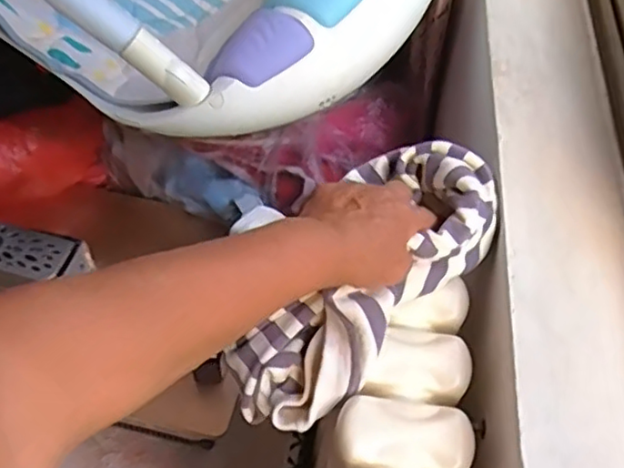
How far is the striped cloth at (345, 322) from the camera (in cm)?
49.9
